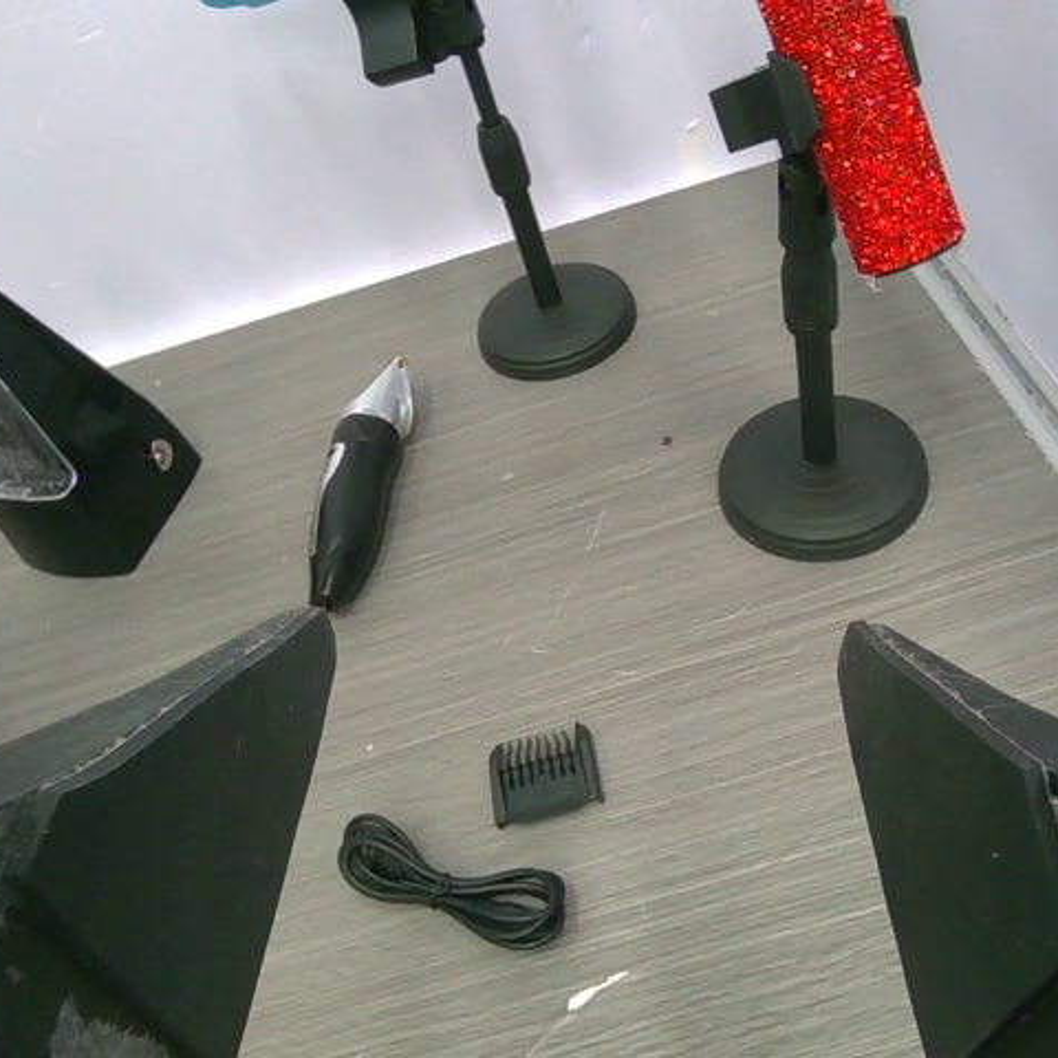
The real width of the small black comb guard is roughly 0.05 metres.
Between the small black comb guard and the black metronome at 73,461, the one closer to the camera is the small black comb guard.
